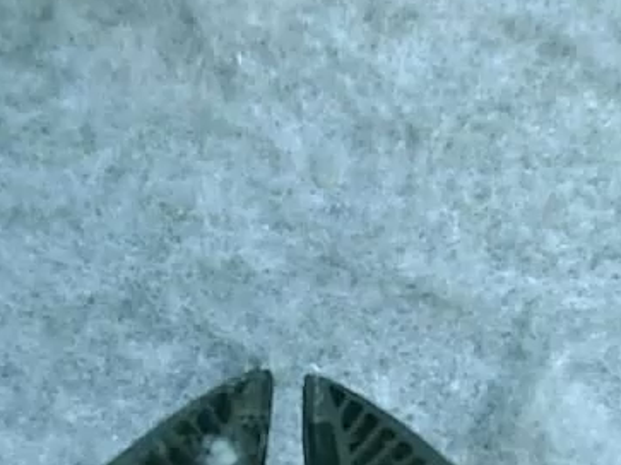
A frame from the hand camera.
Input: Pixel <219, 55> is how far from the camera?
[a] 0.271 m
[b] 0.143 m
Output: b
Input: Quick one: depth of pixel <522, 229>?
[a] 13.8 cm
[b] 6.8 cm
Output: a
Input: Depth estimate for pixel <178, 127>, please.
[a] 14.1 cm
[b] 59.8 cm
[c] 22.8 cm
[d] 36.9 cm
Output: a
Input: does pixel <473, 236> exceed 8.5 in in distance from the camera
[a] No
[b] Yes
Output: a
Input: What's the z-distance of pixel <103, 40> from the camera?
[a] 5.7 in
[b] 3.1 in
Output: a
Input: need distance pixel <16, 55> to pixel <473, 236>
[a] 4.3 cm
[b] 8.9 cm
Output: b
